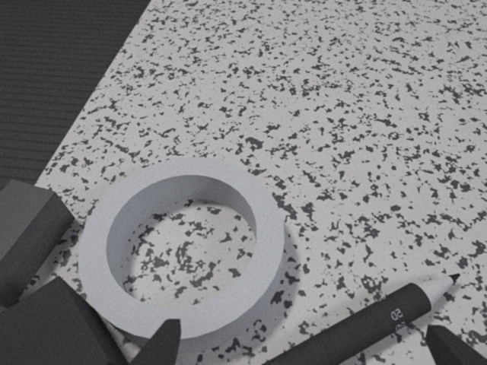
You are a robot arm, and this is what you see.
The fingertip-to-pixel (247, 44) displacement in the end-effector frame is 2.2cm left, 7.6cm up and 27.1cm forward.
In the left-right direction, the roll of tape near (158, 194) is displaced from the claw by 7.0cm left.
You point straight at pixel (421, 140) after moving 9.9cm right and 1.4cm up.
